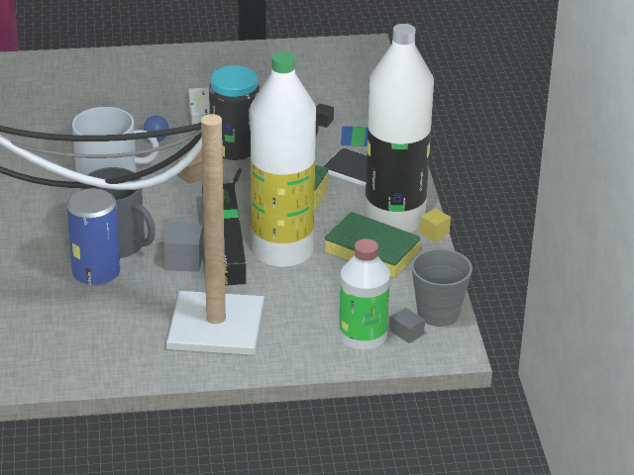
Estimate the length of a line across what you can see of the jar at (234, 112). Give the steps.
Real size ≈ 14.2 cm
Endpoints: (234, 65), (234, 159)
Size in the image = 159 - 65 = 94 px
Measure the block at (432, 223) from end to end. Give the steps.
Real size ≈ 4.9 cm
Endpoints: (421, 216), (449, 233)
Size in the image = sqrt((449 - 421)^2 + (233 - 216)^2) = 33 px
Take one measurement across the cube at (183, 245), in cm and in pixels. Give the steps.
Real size ≈ 6.5 cm
Endpoints: (182, 270), (184, 223)
Size in the image = sqrt((184 - 182)^2 + (270 - 223)^2) = 47 px
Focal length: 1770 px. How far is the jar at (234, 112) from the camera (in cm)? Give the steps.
Distance from the camera = focal length * real size / size in the image = 1770 * 14.2 / 94 = 267.4 cm
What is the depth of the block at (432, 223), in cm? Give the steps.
Distance from the camera = focal length * real size / size in the image = 1770 * 4.9 / 33 = 262.8 cm
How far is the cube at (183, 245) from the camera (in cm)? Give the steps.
Distance from the camera = focal length * real size / size in the image = 1770 * 6.5 / 47 = 244.8 cm
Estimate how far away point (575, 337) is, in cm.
303.8
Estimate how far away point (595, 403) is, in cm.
292.6
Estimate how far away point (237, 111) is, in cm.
261.8
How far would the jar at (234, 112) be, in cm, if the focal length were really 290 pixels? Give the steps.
Distance from the camera = focal length * real size / size in the image = 290 * 14.2 / 94 = 43.8 cm
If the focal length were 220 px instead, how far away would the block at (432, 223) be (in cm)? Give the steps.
Distance from the camera = focal length * real size / size in the image = 220 * 4.9 / 33 = 32.7 cm
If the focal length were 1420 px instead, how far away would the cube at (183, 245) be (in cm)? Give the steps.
Distance from the camera = focal length * real size / size in the image = 1420 * 6.5 / 47 = 196.4 cm
